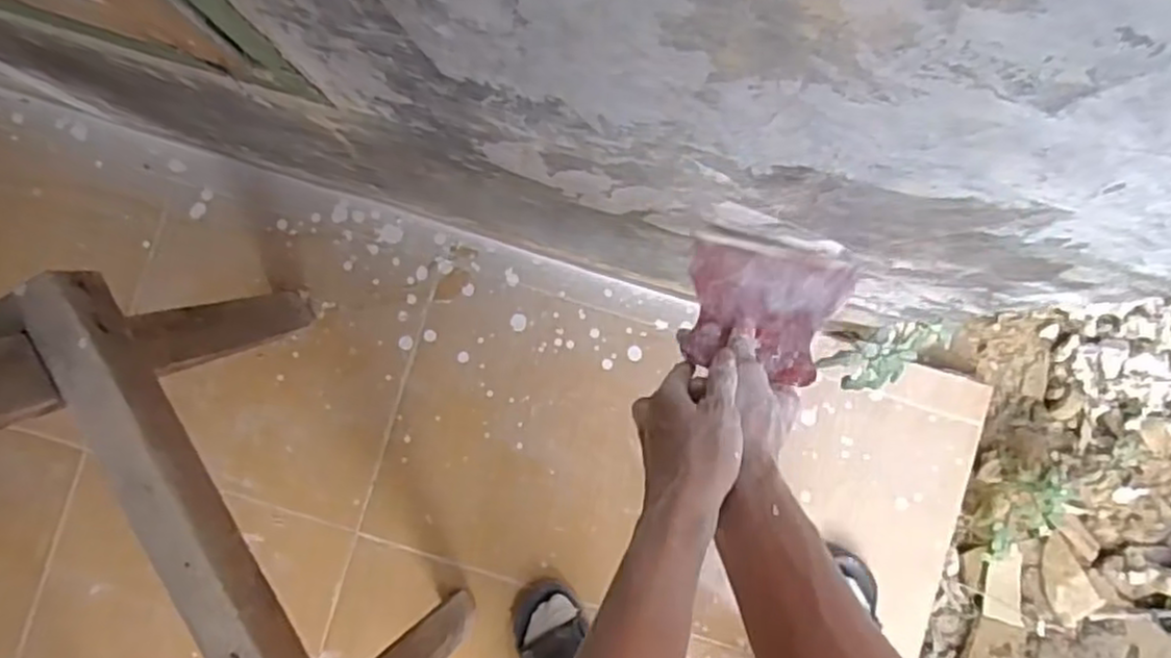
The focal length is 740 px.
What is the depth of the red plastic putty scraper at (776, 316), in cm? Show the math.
Endpoints: (691, 256), (852, 292)
Physical span ≈ 12.0 cm
Span in the image = √((852 - 691)² + (292 - 256)²) = 165 px
Depth = focal length · physical span / span in the image = 740 · 12.0 / 165 = 53.8 cm
